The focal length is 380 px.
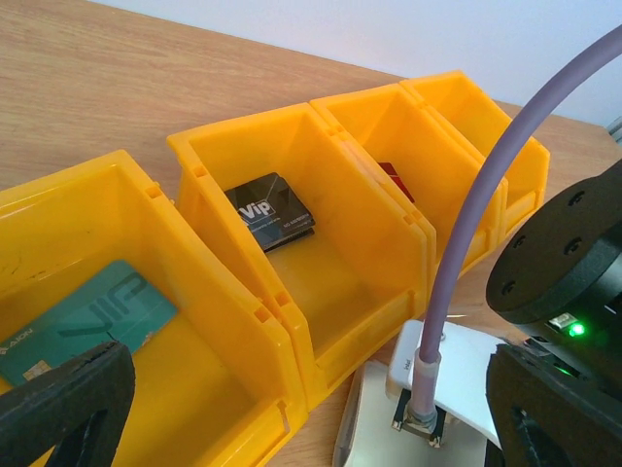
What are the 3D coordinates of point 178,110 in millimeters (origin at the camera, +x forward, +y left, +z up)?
(353, 121, 112)

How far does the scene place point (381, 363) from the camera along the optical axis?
0.270m

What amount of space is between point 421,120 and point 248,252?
0.234m

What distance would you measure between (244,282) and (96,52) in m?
0.296

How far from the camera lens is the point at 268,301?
0.198 metres

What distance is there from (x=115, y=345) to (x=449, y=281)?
10.8 cm

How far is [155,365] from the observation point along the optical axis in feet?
0.749

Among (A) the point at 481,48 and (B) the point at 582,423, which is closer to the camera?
(B) the point at 582,423

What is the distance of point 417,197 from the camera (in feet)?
1.270

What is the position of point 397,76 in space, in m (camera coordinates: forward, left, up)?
(0.544, -0.129, 0.221)

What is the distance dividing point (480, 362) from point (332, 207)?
0.524 feet

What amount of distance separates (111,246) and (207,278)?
98 mm

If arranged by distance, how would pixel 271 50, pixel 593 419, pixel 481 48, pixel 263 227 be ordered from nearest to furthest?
pixel 593 419
pixel 263 227
pixel 271 50
pixel 481 48

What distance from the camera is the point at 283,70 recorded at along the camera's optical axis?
0.449m

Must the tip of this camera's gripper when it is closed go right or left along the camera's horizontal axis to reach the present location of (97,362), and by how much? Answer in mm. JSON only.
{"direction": "left", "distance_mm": 46}

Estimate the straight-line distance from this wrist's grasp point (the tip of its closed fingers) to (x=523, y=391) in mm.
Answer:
47

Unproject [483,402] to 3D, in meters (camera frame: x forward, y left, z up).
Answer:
(0.172, -0.080, -0.078)

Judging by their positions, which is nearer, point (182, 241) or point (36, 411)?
point (36, 411)

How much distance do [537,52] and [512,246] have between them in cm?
54.8

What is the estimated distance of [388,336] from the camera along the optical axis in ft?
0.860

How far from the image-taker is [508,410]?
3.30 inches

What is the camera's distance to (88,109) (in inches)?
12.53

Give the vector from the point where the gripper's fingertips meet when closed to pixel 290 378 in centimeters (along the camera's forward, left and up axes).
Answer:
(10.0, 1.0, -4.2)

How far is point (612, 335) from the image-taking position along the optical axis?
0.109 metres

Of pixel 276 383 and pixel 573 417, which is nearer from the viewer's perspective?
pixel 573 417

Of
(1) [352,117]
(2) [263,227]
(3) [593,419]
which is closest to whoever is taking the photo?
(3) [593,419]

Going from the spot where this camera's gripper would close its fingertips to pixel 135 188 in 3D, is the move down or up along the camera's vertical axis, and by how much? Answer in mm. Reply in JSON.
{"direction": "up", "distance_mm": 57}
